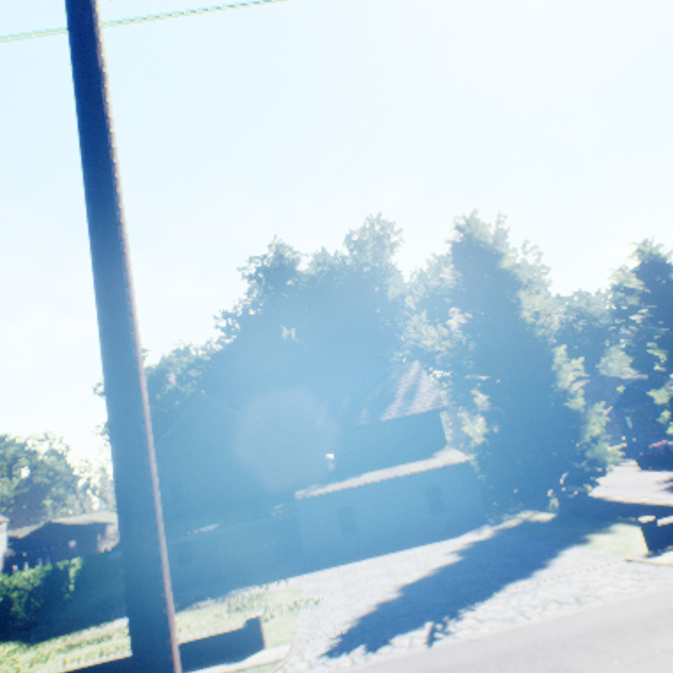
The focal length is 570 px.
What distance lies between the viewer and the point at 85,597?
39.2 metres

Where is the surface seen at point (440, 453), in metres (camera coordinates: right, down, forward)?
(6.49, 7.23, 35.31)

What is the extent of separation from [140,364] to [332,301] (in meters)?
54.3

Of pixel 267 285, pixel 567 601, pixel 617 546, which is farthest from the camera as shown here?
pixel 267 285

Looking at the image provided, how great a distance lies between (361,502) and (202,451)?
11.5m

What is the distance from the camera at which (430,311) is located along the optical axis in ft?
251

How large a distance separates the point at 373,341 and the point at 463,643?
37.8m

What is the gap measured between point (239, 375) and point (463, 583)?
36.2 metres

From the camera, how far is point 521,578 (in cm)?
1760

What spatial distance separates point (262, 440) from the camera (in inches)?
1461

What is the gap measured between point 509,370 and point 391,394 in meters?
13.4

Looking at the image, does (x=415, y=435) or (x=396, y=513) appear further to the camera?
(x=415, y=435)

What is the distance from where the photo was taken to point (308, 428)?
1488 inches

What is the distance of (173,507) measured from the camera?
36039 millimetres

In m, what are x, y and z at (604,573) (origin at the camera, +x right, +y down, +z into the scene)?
(7.49, 6.59, 15.90)

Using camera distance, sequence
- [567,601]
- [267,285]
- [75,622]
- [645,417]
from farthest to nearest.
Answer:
[645,417]
[267,285]
[75,622]
[567,601]

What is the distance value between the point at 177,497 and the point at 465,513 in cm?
1789

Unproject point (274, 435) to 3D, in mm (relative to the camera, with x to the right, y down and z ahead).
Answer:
(-4007, 6441, 37219)

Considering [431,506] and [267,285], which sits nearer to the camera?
[431,506]

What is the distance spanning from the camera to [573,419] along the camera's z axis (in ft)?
87.3

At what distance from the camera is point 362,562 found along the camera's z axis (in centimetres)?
2743

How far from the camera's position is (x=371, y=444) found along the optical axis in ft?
122

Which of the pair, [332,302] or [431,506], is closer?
[431,506]
